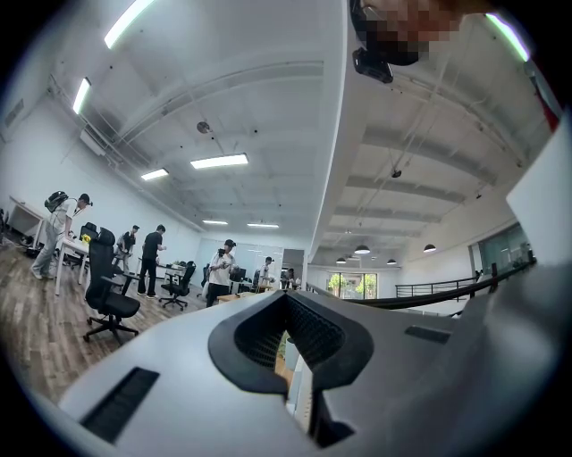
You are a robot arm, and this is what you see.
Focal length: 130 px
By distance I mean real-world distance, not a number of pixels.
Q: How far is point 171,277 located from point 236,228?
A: roughly 13.4 feet
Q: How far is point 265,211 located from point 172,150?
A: roughly 12.7 feet
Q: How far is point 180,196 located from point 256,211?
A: roughly 10.9 feet
